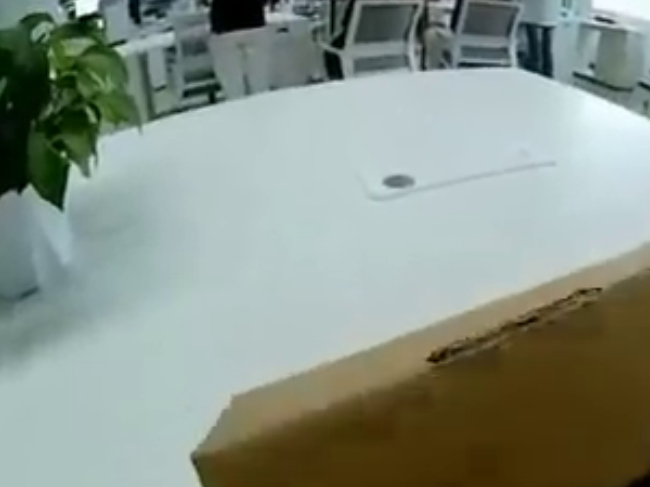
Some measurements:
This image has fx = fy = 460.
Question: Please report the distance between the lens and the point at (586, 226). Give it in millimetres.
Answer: Approximately 458 millimetres

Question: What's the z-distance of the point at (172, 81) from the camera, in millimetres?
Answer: Approximately 3059 millimetres

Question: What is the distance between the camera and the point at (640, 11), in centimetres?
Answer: Approximately 388.2 centimetres

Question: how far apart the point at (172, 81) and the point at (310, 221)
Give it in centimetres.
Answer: Approximately 301.4 centimetres

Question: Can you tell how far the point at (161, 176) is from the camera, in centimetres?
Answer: Approximately 68.6 centimetres

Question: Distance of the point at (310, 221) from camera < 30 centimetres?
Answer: No

